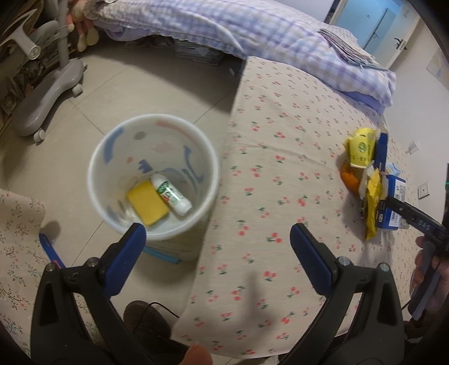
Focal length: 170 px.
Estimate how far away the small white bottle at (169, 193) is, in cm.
34.9
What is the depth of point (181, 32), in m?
0.496
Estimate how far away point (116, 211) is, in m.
0.246
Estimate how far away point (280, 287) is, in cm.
16.2
